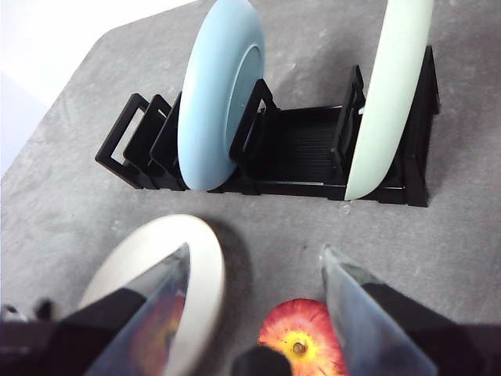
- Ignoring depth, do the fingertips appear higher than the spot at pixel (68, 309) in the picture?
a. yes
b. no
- a.
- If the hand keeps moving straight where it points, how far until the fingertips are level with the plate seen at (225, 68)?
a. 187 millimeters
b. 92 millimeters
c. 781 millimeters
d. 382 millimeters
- a.
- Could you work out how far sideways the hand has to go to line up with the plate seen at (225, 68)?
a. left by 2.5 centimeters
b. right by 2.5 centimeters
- a.
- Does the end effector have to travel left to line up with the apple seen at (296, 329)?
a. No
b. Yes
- a.
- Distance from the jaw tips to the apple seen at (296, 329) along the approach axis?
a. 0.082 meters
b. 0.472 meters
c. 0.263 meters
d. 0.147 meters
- a.
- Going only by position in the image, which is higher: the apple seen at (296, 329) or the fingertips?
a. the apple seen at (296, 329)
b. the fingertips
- b.
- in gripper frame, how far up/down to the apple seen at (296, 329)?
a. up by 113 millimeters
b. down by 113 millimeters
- b.
